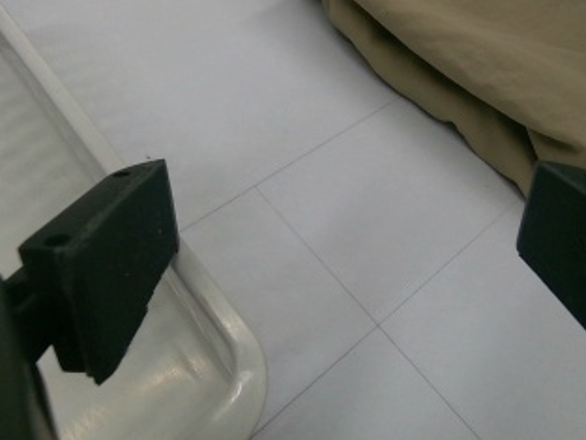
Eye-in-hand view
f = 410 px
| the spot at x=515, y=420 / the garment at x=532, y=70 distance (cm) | 15.8 |
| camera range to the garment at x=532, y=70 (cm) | 18.7 |
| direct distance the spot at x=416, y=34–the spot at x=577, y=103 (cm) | 8.8 |
